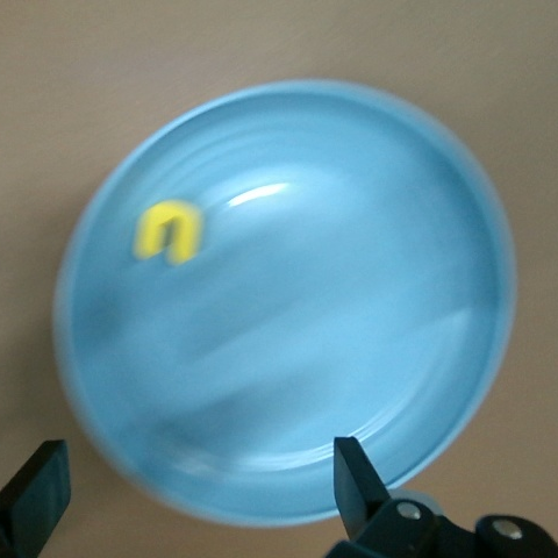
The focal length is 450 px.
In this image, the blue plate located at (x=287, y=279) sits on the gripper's right.
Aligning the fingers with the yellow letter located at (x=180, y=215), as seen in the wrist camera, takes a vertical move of 0.084 m up.
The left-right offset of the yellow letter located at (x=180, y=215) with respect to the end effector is 0.010 m left.
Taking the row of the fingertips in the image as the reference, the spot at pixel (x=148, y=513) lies below it.
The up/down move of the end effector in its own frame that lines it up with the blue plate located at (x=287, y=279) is 0.054 m up.
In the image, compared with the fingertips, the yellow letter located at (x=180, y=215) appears higher.
